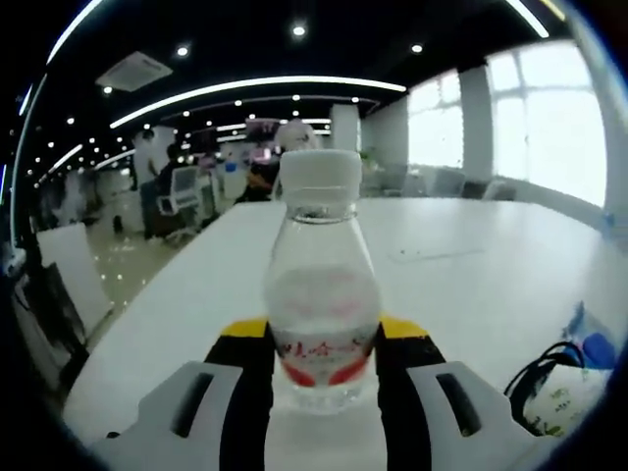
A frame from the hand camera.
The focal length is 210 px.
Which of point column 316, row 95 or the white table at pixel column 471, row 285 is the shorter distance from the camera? The white table at pixel column 471, row 285.
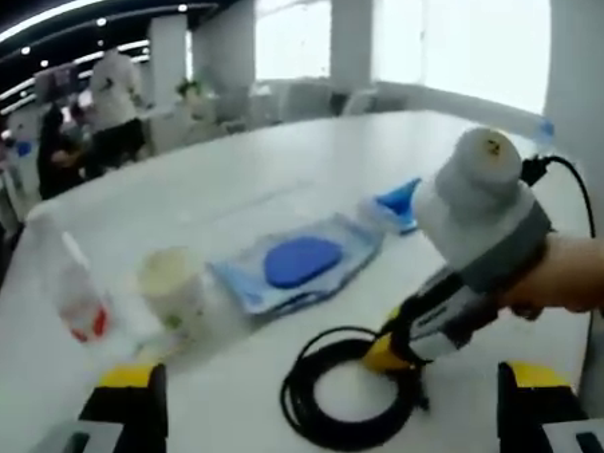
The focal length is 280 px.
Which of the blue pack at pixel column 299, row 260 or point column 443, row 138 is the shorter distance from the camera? The blue pack at pixel column 299, row 260.
